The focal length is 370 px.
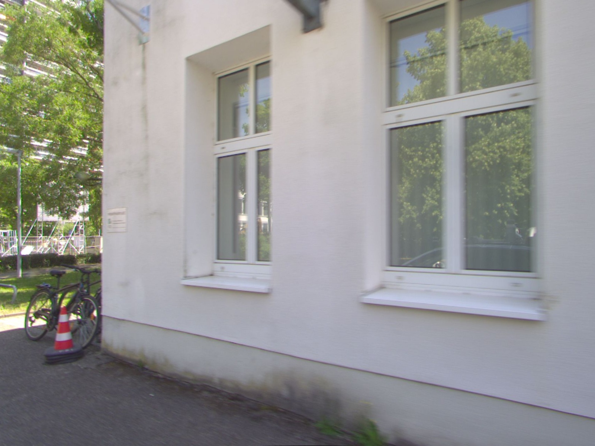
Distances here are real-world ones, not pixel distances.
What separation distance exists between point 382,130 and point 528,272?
1608 mm

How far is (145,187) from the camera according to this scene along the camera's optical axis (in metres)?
4.27

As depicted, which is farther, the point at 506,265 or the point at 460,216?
the point at 506,265

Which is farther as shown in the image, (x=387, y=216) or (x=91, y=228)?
(x=91, y=228)

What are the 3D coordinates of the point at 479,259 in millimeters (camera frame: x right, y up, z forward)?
(1547, -302, 3049)

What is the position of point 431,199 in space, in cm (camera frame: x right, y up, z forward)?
(123, 21, 331)

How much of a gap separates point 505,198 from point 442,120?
79 centimetres

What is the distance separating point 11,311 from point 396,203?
7.62m

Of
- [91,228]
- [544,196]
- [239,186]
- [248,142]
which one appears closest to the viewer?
[544,196]

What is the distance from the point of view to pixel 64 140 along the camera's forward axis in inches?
659

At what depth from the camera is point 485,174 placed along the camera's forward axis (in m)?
3.07

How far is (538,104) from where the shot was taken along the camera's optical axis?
2.49m

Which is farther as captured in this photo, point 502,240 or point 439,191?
point 439,191

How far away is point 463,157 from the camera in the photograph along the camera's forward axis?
9.04ft

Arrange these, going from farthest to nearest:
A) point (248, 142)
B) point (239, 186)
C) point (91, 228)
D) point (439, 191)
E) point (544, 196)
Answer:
1. point (91, 228)
2. point (239, 186)
3. point (248, 142)
4. point (439, 191)
5. point (544, 196)

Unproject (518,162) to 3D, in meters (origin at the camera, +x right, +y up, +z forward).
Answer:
(1.82, 0.48, 2.97)

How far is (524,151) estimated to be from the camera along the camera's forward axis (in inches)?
116

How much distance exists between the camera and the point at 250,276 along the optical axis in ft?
12.7

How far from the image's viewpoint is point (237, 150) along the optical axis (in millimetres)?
4015

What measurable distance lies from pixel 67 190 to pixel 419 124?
1938 cm

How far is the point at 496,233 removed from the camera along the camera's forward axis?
295cm

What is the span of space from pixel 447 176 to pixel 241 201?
2610mm

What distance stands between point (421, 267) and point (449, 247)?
313 mm
